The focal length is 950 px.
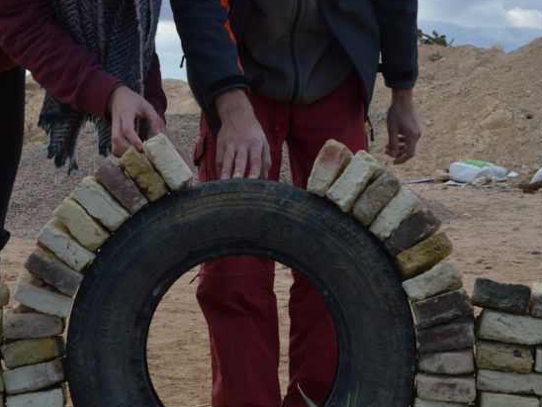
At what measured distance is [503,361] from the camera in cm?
285

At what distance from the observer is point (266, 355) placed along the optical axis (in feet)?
10.9

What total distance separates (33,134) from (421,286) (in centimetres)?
2017

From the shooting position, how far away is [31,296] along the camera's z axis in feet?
9.35

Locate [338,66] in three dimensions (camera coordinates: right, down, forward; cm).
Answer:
(24, -48, 335)

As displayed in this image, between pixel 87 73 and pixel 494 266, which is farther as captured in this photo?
pixel 494 266

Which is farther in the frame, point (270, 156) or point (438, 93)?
point (438, 93)

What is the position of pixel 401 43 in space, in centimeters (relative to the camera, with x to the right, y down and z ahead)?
(47, -58, 349)

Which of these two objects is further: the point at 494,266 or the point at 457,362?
the point at 494,266

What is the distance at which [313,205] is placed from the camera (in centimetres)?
280

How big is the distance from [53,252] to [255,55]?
102 centimetres

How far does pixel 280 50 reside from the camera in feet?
10.8

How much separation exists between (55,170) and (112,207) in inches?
415

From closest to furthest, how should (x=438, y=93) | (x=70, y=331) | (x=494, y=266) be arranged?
(x=70, y=331) → (x=494, y=266) → (x=438, y=93)

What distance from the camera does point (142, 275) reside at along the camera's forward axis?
2795 millimetres

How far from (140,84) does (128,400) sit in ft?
3.47

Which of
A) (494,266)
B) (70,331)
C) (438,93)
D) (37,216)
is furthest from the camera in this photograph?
(438,93)

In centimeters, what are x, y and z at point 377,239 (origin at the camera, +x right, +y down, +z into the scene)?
(32, 11, 283)

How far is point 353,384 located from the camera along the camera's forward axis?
110 inches

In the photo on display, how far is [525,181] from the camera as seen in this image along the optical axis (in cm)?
1416

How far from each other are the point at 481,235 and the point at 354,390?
701 centimetres

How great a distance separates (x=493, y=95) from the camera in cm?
2004

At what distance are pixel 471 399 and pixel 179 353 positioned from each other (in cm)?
278
